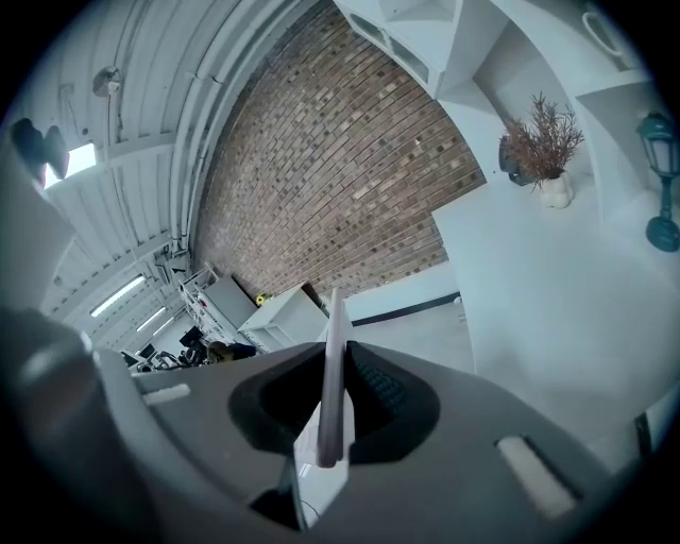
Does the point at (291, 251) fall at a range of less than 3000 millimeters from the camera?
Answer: Yes.
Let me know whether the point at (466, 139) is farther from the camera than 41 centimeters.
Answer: Yes.
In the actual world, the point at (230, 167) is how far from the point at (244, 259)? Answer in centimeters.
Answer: About 119.0 centimeters.
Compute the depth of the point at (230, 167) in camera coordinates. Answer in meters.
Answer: About 1.335 meters.
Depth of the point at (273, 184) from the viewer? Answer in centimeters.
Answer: About 127.0 centimeters.
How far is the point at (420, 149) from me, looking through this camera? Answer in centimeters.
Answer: About 78.1 centimeters.
